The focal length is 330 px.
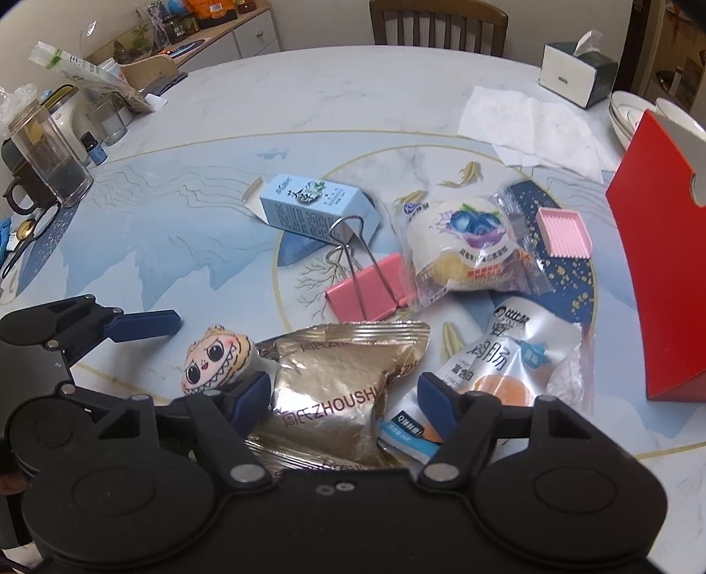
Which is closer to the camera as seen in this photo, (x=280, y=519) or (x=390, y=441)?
(x=280, y=519)

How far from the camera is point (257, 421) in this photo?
11.9cm

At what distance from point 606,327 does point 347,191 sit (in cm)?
21.1

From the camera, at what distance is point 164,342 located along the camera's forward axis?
217 millimetres

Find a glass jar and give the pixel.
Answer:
(49, 155)

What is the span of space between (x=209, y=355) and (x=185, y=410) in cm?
9.5

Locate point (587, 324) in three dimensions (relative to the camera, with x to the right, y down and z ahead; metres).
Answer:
(0.168, 0.016, 0.184)

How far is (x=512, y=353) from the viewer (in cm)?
15.5

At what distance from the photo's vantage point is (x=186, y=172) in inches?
12.51

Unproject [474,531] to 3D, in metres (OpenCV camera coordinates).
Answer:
(0.021, 0.037, 0.041)

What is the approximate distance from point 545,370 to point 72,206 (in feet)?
1.88

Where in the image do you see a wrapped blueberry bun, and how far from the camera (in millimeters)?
[463, 243], 172 millimeters

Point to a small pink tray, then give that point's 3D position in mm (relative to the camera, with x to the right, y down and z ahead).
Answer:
[562,231], at (173, -56, 219)

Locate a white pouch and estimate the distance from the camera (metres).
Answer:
(508, 353), 0.156 metres

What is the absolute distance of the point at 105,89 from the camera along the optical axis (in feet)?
1.17

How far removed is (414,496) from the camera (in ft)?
0.17

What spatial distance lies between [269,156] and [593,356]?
33.3 cm

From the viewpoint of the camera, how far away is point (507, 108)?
30.8 centimetres

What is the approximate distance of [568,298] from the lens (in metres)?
0.20

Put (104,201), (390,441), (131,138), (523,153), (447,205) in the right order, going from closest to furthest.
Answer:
(390,441) < (447,205) < (523,153) < (104,201) < (131,138)

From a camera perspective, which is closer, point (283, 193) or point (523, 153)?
point (283, 193)

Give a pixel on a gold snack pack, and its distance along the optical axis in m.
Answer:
(336, 389), 0.132 m
